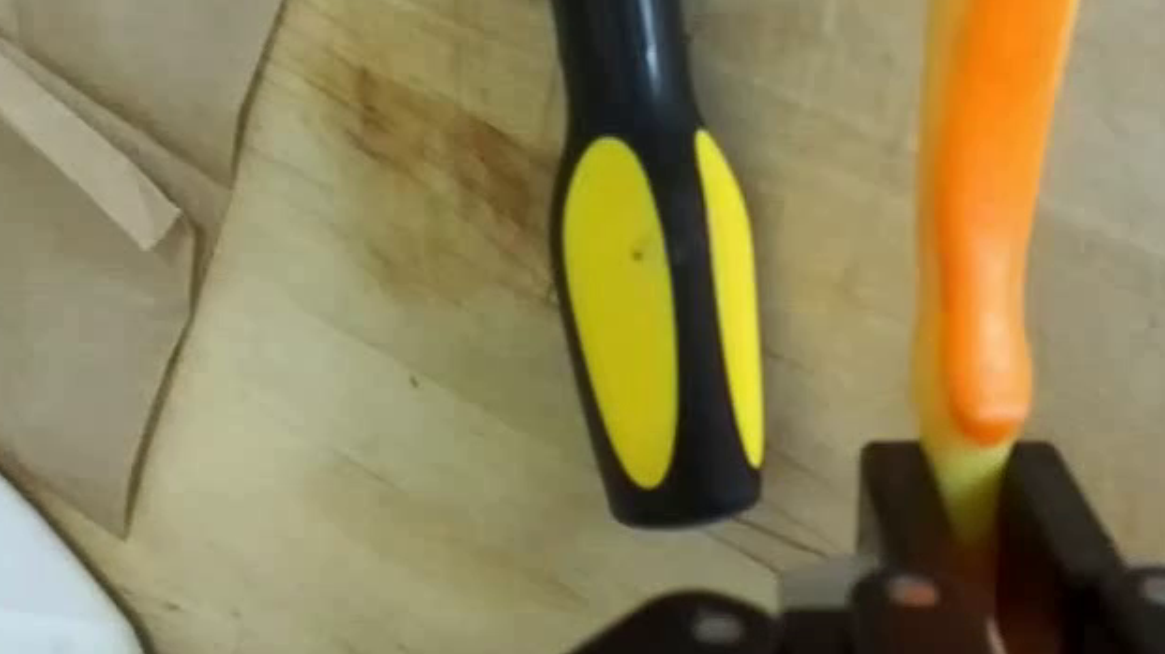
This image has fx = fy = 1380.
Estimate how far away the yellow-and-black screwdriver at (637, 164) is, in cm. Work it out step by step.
True size ~ 2.5 cm
Opposite edges: (556, 175), (723, 153)
Size in pixels = sqrt((723 - 556)**2 + (175 - 153)**2) = 168 px
Distance = focal length * true size / size in pixels = 1380 * 2.5 / 168 = 20.5 cm
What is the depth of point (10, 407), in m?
0.293
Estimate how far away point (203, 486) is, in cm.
27.5
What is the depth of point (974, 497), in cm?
16.2
